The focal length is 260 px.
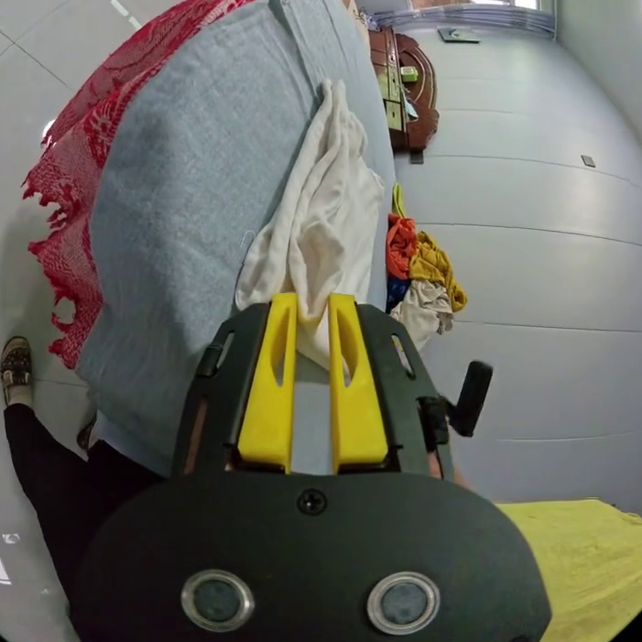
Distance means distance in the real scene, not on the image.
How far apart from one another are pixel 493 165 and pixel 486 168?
3.19 inches

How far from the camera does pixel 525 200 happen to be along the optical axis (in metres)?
1.458

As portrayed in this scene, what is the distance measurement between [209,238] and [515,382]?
1.794 metres

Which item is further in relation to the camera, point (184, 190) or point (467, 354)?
point (467, 354)

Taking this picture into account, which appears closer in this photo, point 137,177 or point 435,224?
point 137,177

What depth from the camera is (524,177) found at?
4.834ft

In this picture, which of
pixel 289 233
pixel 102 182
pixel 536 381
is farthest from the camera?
pixel 536 381

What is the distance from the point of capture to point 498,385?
1369 mm

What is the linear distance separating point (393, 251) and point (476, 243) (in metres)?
0.884

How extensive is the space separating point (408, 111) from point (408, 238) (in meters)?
1.667

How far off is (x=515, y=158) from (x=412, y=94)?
4.042 feet

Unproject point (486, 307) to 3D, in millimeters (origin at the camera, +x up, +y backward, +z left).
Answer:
(73, -1470, -1068)

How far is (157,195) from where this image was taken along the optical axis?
0.137m

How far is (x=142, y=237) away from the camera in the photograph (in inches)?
5.64

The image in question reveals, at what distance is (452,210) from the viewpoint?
1.650 meters

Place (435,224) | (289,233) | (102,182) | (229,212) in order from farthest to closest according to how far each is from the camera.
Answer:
(435,224)
(289,233)
(229,212)
(102,182)

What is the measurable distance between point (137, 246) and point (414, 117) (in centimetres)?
259.9

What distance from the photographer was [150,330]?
17.7cm

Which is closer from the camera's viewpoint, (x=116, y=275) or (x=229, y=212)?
(x=116, y=275)

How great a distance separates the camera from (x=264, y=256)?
224mm

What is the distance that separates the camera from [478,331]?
1.468m

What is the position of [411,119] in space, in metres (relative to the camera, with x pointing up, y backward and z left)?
(1.777, -1.793, -0.835)

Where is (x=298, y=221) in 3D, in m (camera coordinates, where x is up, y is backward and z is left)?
(0.104, -0.257, 0.024)
